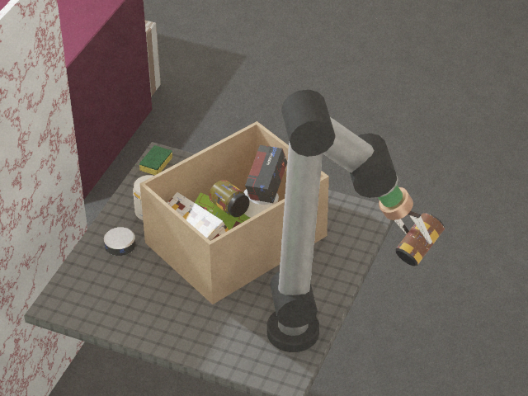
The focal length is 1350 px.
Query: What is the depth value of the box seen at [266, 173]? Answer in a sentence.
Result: The distance between the lens and the box seen at [266, 173] is 3.54 m.
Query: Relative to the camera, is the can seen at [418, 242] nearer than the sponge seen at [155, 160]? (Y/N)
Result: Y
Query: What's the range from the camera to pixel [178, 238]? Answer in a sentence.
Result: Pixel [178, 238] is at a depth of 3.51 m.
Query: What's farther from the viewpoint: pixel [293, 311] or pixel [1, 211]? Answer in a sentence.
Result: Between pixel [1, 211] and pixel [293, 311], the one that lies farther from the camera is pixel [1, 211].
